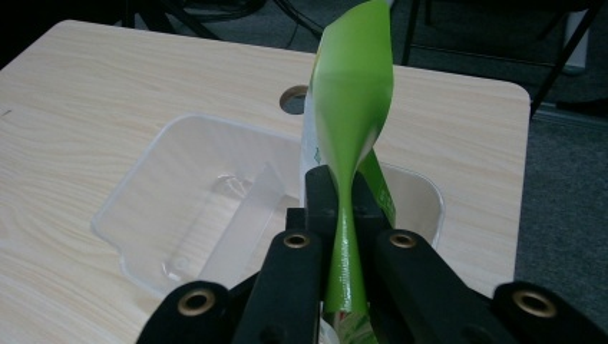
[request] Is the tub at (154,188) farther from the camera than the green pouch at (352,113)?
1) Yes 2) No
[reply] 1)
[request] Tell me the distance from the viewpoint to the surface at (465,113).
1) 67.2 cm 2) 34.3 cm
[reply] 2)
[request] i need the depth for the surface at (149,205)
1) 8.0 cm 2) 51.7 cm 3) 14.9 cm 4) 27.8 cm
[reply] 4)
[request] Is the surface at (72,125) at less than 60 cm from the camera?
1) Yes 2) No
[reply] 1)
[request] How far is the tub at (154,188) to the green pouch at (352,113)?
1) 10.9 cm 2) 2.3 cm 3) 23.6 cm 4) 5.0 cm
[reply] 3)
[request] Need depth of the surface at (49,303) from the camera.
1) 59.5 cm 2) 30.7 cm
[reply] 2)
